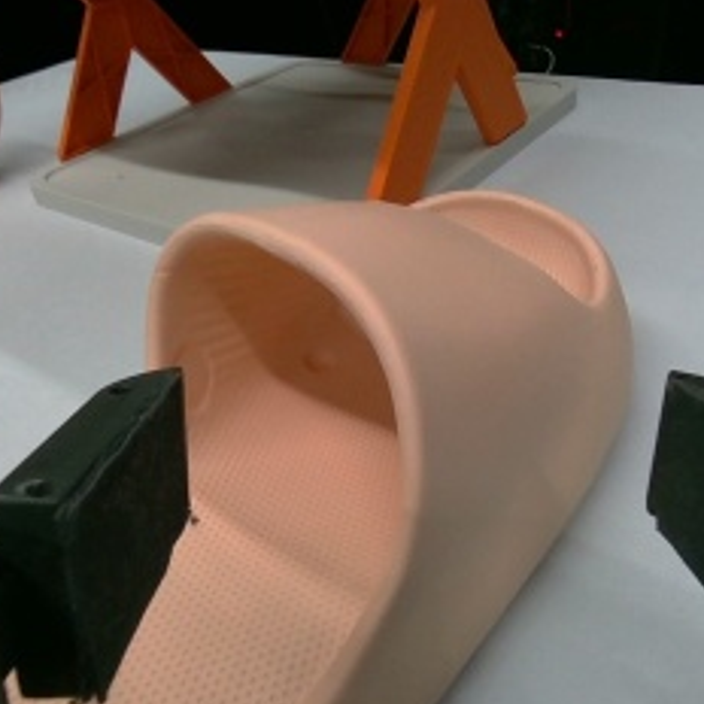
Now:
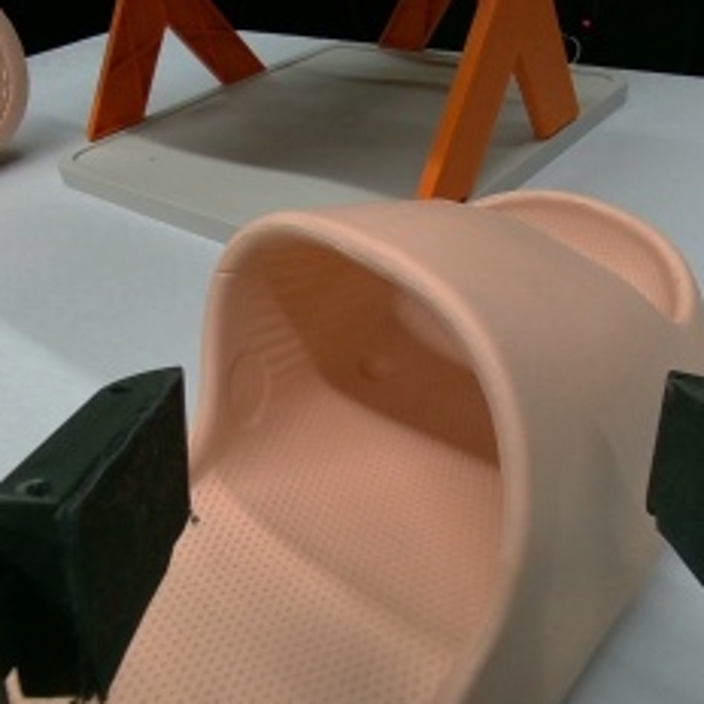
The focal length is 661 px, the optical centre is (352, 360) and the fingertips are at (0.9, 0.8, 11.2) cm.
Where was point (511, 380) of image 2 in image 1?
[408, 364]
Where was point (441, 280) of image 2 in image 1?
[351, 272]
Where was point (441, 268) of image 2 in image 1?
[351, 261]
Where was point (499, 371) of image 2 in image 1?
[397, 356]
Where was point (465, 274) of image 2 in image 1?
[374, 266]
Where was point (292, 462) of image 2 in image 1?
[238, 448]
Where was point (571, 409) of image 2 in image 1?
[475, 391]
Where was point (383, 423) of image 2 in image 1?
[326, 410]
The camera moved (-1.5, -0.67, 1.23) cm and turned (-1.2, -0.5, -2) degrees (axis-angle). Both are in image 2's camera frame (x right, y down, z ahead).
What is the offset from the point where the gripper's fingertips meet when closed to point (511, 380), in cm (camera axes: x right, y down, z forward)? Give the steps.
Same point in image 1: (408, 364)
Lens distortion: small
Corrected for the turn = (408, 364) rotated by (1.2, 0.5, 2) degrees = (414, 352)
Disparity in x = 414 - 511 = -97 px
Pixels from centre = 414 - 352 = 62 px
Depth = (focal length * move right - pixels from centre * move ahead) / disparity = (661 * (-1.5) - 62 * 1.23) / (-97) = (-991.5 - 76.26) / (-97) = -1067.76 / (-97) = 11.0 cm
Right of the camera = (x - centre x) * depth / focal length = (511 - 352) * 11.0 / 661 = 2.6 cm
Down from the camera = (y - centre y) * depth / focal length = (380 - 360) * 11.0 / 661 = 0.3 cm
Offset = (right, down, depth) - fingertips = (2.6, 0.3, 11.0) - (0.9, 0.8, 11.2) = (1.7, -0.5, -0.2) cm
If I closed now, would that point be between the fingertips? yes
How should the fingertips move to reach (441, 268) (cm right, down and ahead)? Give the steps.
Same point in image 1: (351, 261)
Lens distortion: small
Corrected for the turn = (351, 261) rotated by (1.2, 0.5, 2) degrees = (360, 247)
Disparity in x = 360 - 441 = -81 px
Pixels from centre = 360 - 352 = 8 px
Depth = (focal length * move right - pixels from centre * move ahead) / disparity = (661 * (-1.5) - 8 * 1.23) / (-81) = (-991.5 - 9.84) / (-81) = -1001.34 / (-81) = 12.4 cm
Right of the camera = (x - centre x) * depth / focal length = (441 - 352) * 12.4 / 661 = 1.7 cm
Down from the camera = (y - centre y) * depth / focal length = (268 - 360) * 12.4 / 661 = -1.7 cm
Offset = (right, down, depth) - fingertips = (1.7, -1.7, 12.4) - (0.9, 0.8, 11.2) = (0.8, -2.5, 1.2) cm
If I closed now, would that point be between the fingertips? no
